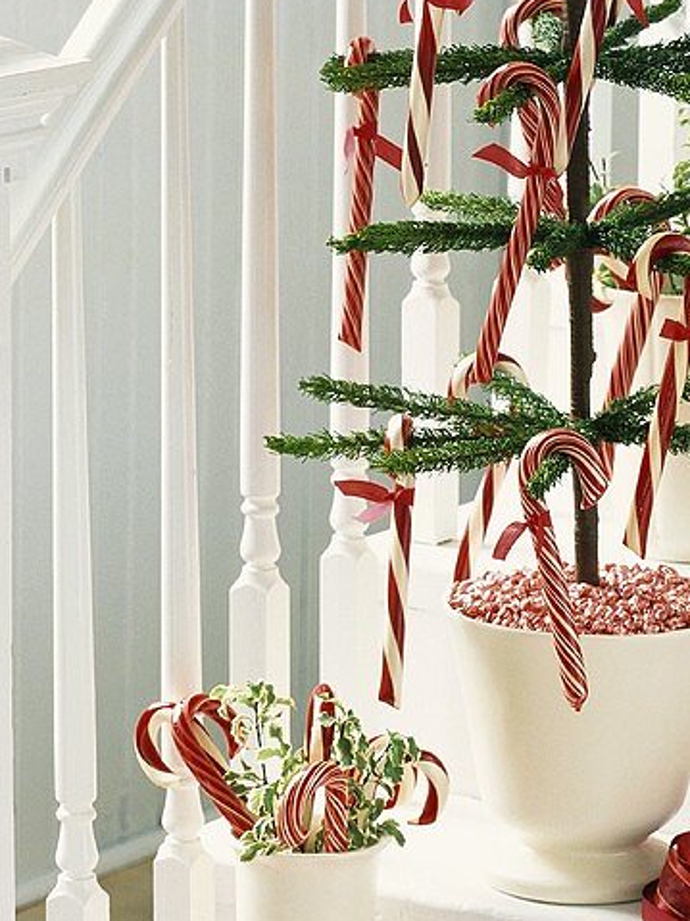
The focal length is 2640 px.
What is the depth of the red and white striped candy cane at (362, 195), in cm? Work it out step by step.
Edge pixels: (368, 38), (360, 353)
Actual size ≈ 26.1 cm
Apparent size = √((368 - 360)² + (353 - 38)²) = 315 px
Depth = focal length × actual size / apparent size = 2640 × 26.1 / 315 = 218.7 cm
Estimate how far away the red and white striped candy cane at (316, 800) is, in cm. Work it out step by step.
Edge pixels: (314, 759), (313, 854)
Actual size ≈ 7.5 cm
Apparent size = √((314 - 313)² + (854 - 759)²) = 95 px
Depth = focal length × actual size / apparent size = 2640 × 7.5 / 95 = 208.4 cm
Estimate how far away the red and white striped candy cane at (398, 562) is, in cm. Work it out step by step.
Edge pixels: (385, 433), (400, 705)
Actual size ≈ 22.8 cm
Apparent size = √((400 - 385)² + (705 - 433)²) = 272 px
Depth = focal length × actual size / apparent size = 2640 × 22.8 / 272 = 221.3 cm
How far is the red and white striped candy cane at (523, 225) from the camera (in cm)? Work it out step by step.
Edge pixels: (501, 69), (491, 378)
Actual size ≈ 24.3 cm
Apparent size = √((501 - 491)² + (378 - 69)²) = 309 px
Depth = focal length × actual size / apparent size = 2640 × 24.3 / 309 = 207.6 cm
